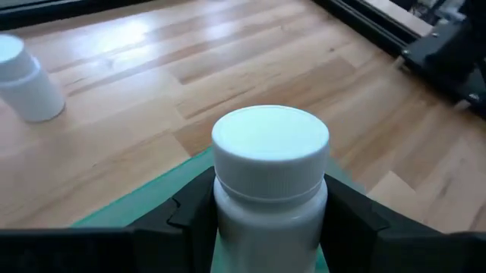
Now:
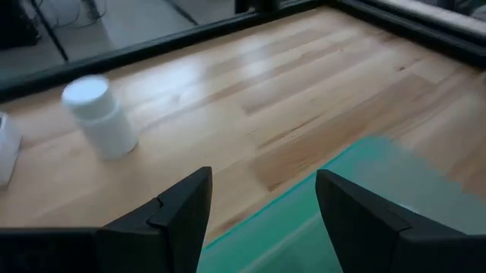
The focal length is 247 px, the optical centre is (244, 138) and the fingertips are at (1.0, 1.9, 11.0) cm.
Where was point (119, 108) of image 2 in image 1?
[40, 70]
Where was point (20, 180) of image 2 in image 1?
out of view
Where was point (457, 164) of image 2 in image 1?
[355, 140]
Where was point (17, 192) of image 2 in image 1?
out of view
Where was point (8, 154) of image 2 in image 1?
out of view
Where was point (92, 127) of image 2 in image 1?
[6, 89]
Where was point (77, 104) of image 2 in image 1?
out of view
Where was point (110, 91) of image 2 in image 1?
[28, 51]
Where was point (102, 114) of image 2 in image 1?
[18, 76]
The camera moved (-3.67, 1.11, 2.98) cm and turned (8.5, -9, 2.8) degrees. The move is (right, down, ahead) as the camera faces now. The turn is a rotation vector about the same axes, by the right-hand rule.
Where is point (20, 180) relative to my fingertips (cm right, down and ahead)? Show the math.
Match in image 1: out of view, so can't triangulate
Estimated depth ≈ 22.8 cm
Right of the camera ≈ -21.1 cm
Down from the camera ≈ 3.9 cm
Offset = (right, down, depth) − fingertips = (-21.1, 3.9, 22.8) − (1.0, 1.9, 11.0) = (-22.1, 2.0, 11.8) cm
Between the fingers? no
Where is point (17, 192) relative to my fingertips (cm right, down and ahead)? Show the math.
Match in image 1: out of view, so can't triangulate
Estimated depth ≈ 21.9 cm
Right of the camera ≈ -20.4 cm
Down from the camera ≈ 4.9 cm
Offset = (right, down, depth) − fingertips = (-20.4, 4.9, 21.9) − (1.0, 1.9, 11.0) = (-21.4, 3.0, 10.9) cm
Between the fingers? no
